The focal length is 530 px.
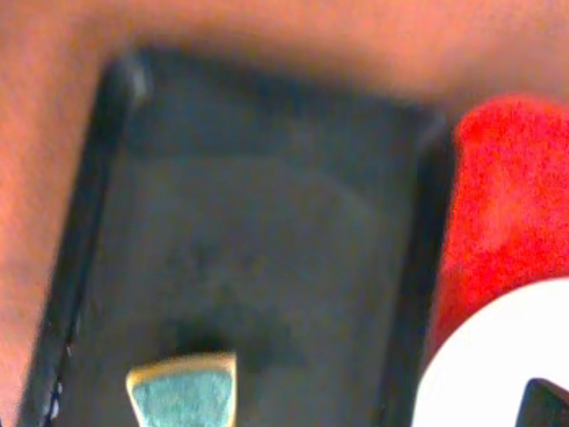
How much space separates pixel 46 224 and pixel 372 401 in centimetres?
20.7

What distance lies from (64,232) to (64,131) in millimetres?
76

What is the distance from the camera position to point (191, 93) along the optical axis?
304 millimetres

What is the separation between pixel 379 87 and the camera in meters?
0.323

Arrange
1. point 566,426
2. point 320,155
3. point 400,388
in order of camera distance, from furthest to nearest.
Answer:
point 320,155 > point 400,388 > point 566,426

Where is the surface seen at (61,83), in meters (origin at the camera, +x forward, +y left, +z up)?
(0.302, 0.130, 0.075)

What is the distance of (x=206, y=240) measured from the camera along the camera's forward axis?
11.66 inches

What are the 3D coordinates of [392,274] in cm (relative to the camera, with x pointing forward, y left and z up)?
(30.4, -6.1, -3.5)

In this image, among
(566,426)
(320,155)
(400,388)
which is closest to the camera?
(566,426)

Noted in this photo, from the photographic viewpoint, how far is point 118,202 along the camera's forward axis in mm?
293

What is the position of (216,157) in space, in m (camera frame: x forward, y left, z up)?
(0.302, 0.039, 0.032)

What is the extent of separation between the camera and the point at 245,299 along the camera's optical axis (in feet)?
0.966

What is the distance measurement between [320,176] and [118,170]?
0.115m

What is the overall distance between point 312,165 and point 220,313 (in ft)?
0.325

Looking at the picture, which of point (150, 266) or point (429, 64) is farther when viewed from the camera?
point (429, 64)

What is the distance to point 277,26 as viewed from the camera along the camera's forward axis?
321mm

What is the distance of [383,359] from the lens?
0.975 ft

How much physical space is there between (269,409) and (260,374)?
0.020 m

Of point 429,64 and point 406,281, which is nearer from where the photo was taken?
point 406,281

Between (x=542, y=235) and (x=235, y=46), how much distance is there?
21.5 cm

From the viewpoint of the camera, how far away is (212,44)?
1.033 ft

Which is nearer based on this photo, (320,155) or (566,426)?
(566,426)

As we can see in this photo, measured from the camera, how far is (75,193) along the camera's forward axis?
257mm
